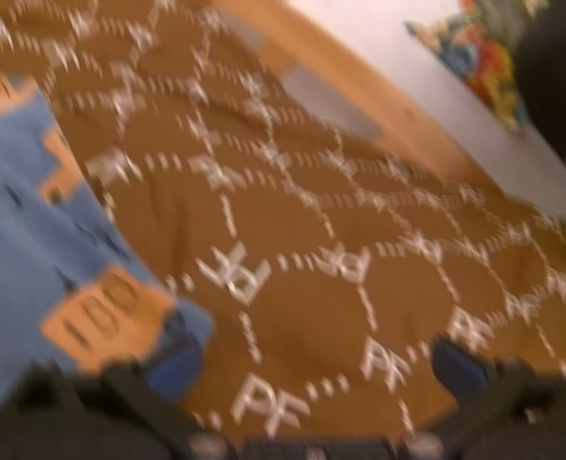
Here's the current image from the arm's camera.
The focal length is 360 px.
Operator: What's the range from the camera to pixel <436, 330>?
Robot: 0.211 m
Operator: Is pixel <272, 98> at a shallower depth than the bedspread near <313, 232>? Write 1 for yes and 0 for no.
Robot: 0
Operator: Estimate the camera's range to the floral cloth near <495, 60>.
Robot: 0.447 m
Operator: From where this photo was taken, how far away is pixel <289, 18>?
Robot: 0.411 m
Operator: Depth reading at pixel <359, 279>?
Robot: 0.217 m
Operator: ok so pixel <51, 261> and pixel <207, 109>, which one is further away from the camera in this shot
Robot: pixel <207, 109>
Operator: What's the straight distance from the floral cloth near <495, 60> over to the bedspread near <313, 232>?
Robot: 0.447 m
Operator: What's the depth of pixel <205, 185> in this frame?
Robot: 0.221 m
